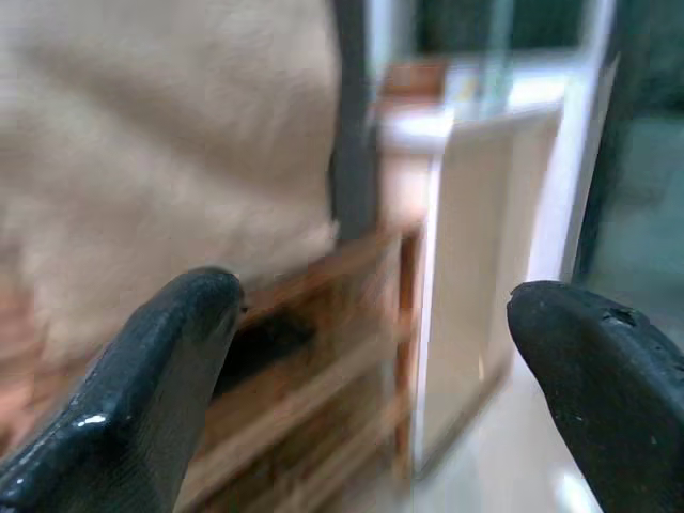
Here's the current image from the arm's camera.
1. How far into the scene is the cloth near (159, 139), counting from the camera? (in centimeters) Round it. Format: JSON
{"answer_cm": 38}
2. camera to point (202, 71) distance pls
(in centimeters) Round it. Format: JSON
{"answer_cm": 38}
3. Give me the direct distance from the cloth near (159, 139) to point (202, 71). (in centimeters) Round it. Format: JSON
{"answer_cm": 7}
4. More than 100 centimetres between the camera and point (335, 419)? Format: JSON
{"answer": false}
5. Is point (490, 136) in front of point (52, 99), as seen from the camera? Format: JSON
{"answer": false}
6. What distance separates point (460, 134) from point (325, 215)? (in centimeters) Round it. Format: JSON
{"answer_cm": 27}
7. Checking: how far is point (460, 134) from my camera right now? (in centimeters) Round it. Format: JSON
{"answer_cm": 68}
